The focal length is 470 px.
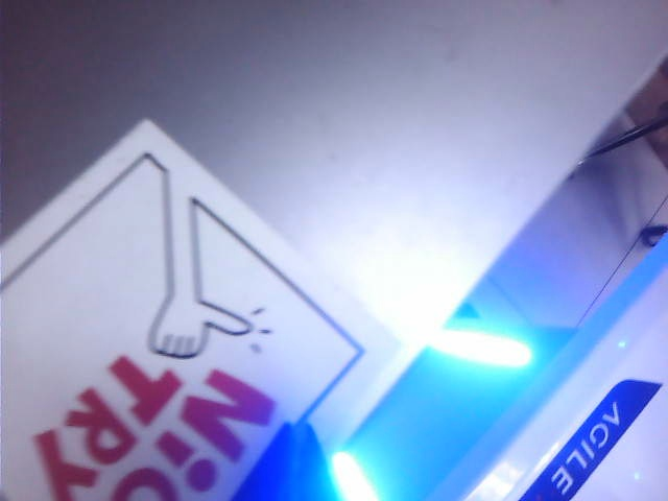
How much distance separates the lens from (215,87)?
0.607 ft

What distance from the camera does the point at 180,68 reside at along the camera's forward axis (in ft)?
0.595

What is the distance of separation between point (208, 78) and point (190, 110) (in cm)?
1.4

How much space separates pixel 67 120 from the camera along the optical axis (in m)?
0.168

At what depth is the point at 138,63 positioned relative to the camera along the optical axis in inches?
6.93

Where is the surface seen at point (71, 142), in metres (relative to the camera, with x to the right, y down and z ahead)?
(-0.096, -0.039, 0.169)

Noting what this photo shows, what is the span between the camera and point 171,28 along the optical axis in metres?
0.180

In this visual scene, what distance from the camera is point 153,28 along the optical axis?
7.00 inches

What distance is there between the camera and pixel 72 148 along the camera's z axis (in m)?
0.169

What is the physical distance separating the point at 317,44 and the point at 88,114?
3.63 inches

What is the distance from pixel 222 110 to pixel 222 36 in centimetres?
2.9

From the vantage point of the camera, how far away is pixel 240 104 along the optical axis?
0.187 m

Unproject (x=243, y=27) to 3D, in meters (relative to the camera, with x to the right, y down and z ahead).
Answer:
(-0.039, -0.089, 0.189)

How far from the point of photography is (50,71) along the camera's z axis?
16.8 cm

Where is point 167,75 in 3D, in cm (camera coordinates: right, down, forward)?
(-6.6, -6.6, 17.9)

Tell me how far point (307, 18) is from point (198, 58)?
0.157 feet
